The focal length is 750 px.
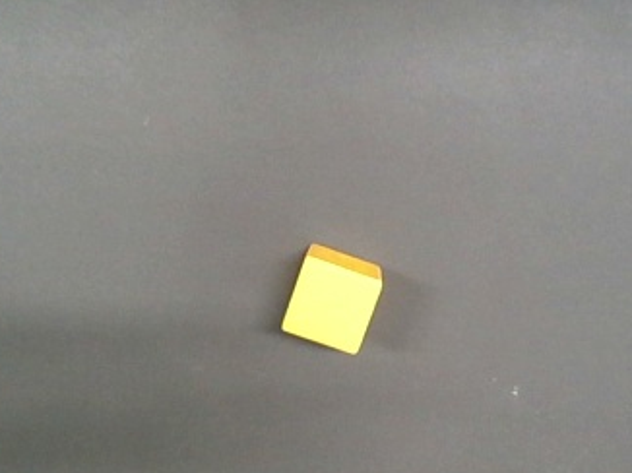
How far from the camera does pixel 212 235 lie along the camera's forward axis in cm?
51.2

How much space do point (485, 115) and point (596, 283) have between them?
0.453 ft

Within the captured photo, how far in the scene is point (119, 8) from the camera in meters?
0.493

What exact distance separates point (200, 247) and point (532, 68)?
248 mm

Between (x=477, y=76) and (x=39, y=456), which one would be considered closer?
(x=477, y=76)

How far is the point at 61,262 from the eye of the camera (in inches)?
20.43

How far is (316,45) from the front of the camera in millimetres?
491

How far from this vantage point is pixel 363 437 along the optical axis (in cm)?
52.8

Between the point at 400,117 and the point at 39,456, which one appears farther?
the point at 39,456

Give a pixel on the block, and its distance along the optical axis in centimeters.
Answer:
(332, 299), 46.1 centimeters

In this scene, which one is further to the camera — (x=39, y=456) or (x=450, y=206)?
(x=39, y=456)

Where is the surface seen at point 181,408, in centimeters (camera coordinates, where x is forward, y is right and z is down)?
(53.0, -9.5, 12.2)

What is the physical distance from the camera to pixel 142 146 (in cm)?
50.5

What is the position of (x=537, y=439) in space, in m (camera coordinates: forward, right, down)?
(0.522, 0.159, 0.145)

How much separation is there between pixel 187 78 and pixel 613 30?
0.909 ft

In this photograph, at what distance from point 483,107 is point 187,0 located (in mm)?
203

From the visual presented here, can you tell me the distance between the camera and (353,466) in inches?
20.91

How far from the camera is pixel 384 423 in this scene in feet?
1.724
